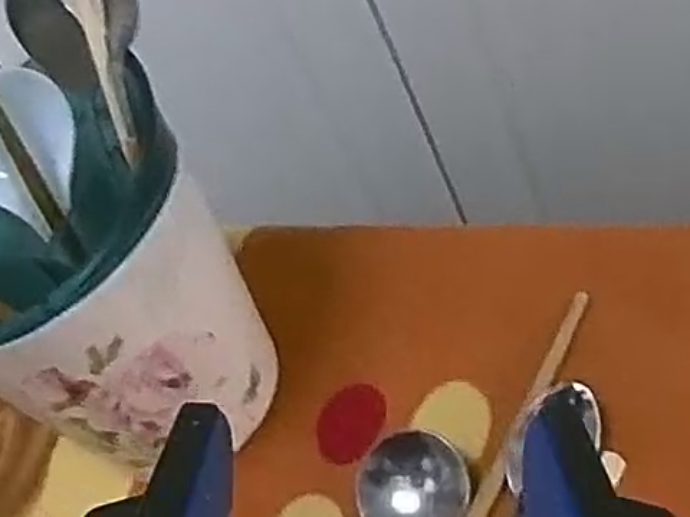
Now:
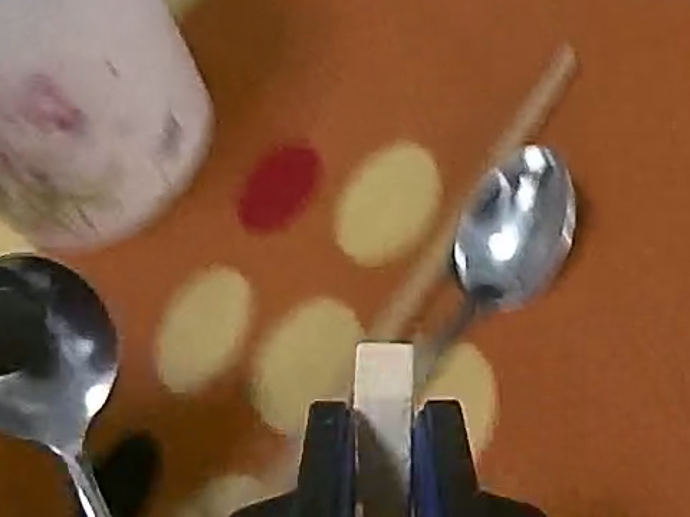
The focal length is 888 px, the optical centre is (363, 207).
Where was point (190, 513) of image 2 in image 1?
out of view
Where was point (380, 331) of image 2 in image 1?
out of view
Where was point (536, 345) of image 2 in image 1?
out of view
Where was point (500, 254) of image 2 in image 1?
hidden
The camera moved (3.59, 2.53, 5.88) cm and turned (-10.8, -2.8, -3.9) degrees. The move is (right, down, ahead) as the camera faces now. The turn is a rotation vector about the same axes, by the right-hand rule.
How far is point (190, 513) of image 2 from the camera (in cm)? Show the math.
In image 1: out of view, so can't triangulate
Estimated depth ~ 22.6 cm
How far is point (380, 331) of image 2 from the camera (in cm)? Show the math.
In image 1: out of view, so can't triangulate
Estimated depth ~ 23.5 cm
